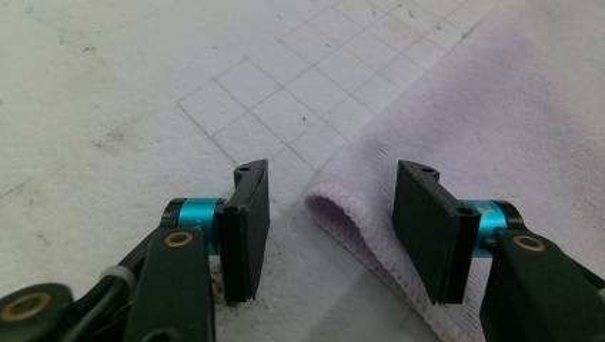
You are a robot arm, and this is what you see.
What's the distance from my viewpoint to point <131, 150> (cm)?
About 11.9 centimeters from the camera.

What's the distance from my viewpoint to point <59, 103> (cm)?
About 12.8 centimeters from the camera.

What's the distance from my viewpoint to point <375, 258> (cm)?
About 9.1 centimeters from the camera.

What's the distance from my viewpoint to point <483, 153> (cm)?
About 11.7 centimeters from the camera.

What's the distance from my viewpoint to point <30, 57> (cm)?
About 13.8 centimeters from the camera.

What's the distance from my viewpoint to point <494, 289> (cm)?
About 6.6 centimeters from the camera.

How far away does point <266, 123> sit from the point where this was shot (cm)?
Roughly 12.8 centimeters.

